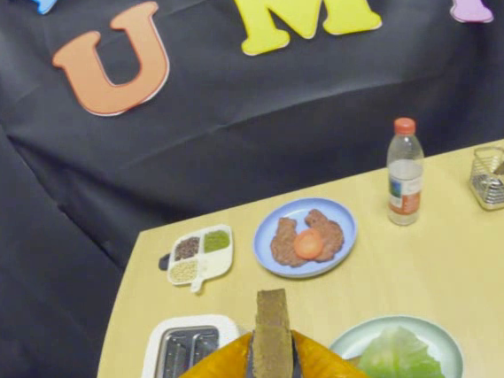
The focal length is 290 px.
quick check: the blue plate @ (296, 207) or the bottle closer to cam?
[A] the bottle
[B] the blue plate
A
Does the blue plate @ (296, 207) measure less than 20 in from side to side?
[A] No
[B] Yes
B
